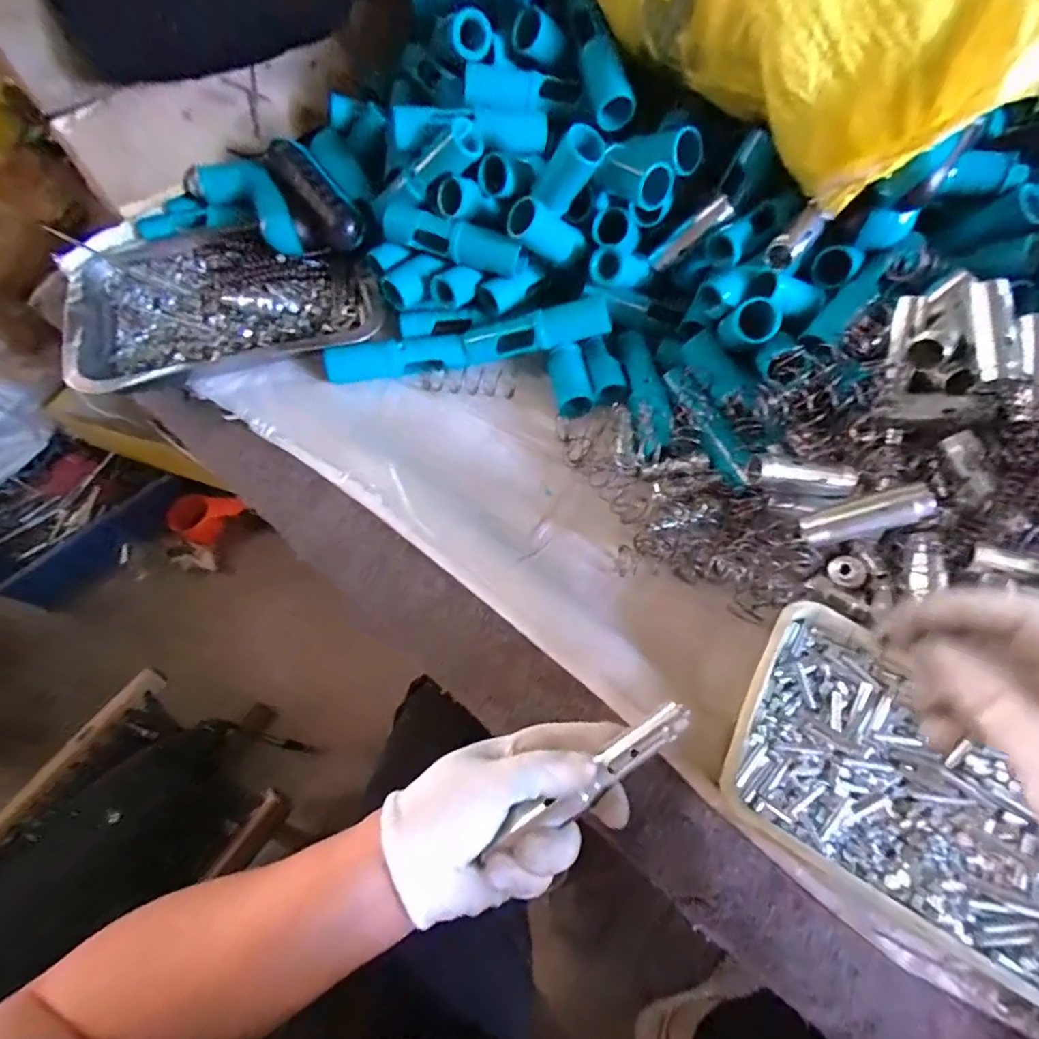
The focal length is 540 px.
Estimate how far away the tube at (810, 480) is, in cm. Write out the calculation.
Opposite edges: (748, 468), (856, 487)
Physical span: about 7.3 cm
Apparent span = sqrt((856 - 748)^2 + (487 - 468)^2) = 110 px
Depth = focal length * physical span / apparent span = 540 * 7.3 / 110 = 35.8 cm
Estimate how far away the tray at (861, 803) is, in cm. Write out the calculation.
Opposite edges: (745, 695), (1038, 970)
Physical span: about 23.0 cm
Apparent span = sqrt((1038 - 745)^2 + (970 - 695)^2) = 402 px
Depth = focal length * physical span / apparent span = 540 * 23.0 / 402 = 30.9 cm
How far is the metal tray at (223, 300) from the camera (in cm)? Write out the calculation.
Opposite edges: (61, 326), (374, 280)
Physical span: about 28.0 cm
Apparent span = sqrt((374 - 61)^2 + (326 - 280)^2) = 316 px
Depth = focal length * physical span / apparent span = 540 * 28.0 / 316 = 47.8 cm
